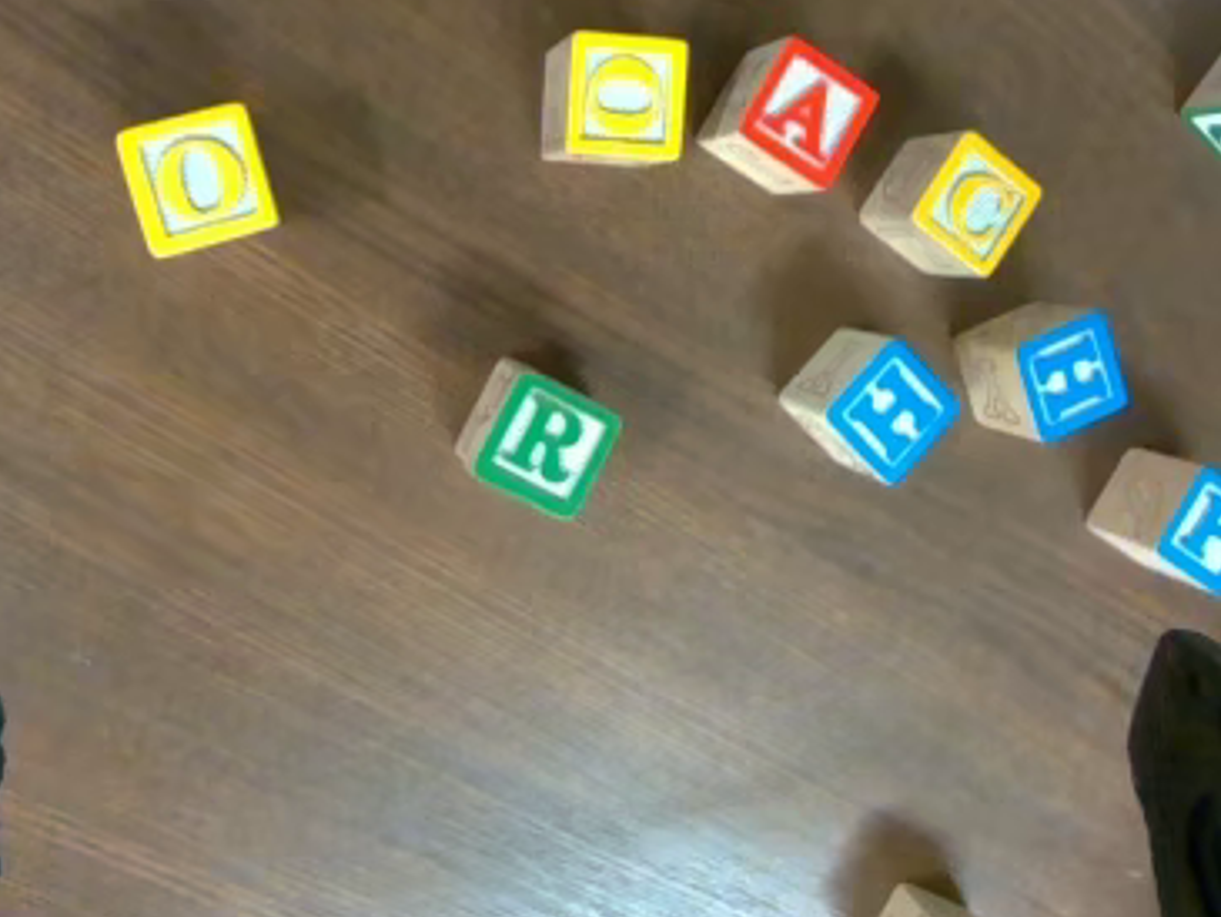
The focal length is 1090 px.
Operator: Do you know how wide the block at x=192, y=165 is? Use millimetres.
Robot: Maybe 31 mm.
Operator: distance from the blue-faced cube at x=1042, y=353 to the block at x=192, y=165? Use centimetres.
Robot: Around 23.2 cm.
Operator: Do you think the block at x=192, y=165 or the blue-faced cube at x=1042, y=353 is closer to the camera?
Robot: The nearer one is the block.
